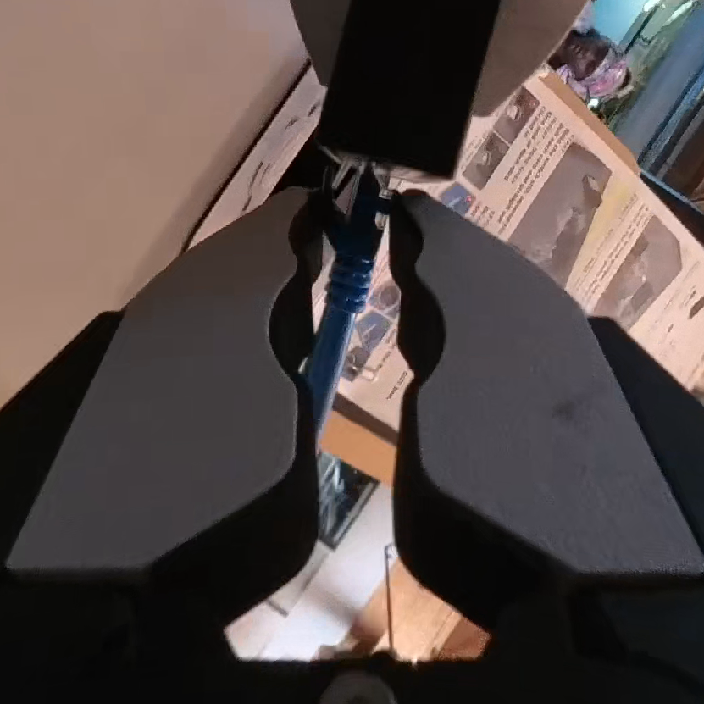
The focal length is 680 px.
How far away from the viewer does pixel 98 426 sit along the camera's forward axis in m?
0.080

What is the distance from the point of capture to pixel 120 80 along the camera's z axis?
257mm

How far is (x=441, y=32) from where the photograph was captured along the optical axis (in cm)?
10.8

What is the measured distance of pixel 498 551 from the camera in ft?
0.233

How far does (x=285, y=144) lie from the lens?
564 mm
